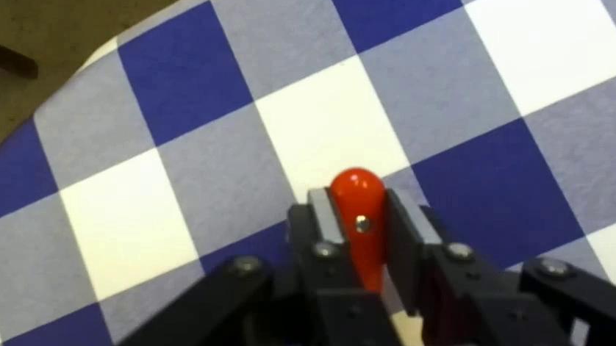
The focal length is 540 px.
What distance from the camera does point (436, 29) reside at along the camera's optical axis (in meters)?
0.193

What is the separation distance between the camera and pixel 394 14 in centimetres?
19.4

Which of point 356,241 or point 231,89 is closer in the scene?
point 356,241

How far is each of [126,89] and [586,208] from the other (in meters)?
0.164

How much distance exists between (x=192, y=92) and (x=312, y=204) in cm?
6.7

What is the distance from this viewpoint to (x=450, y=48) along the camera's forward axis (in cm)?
19.2

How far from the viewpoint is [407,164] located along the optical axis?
188 millimetres

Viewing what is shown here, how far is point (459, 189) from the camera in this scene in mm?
187

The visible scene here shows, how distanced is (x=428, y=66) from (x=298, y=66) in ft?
0.148

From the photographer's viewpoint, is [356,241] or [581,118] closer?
[356,241]

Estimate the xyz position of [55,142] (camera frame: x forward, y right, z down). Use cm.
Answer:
(19.6, -9.5, -1.1)

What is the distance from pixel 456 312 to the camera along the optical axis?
0.374 ft

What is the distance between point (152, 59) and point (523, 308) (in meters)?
0.151

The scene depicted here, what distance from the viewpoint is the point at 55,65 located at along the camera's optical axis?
3.121ft

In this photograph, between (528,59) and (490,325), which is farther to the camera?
(528,59)

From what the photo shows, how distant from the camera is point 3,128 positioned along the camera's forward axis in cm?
95.1

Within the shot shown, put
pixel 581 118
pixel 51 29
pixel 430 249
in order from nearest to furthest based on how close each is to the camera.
1. pixel 430 249
2. pixel 581 118
3. pixel 51 29

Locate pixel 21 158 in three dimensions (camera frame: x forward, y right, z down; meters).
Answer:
(0.196, -0.109, -0.006)

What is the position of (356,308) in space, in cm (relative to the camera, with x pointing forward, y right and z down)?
(10.1, 0.9, 2.5)

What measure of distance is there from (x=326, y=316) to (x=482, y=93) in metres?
0.119

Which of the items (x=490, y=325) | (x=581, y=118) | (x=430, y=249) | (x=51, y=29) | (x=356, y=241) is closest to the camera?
(x=490, y=325)

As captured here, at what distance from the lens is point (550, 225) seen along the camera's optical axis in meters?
0.184
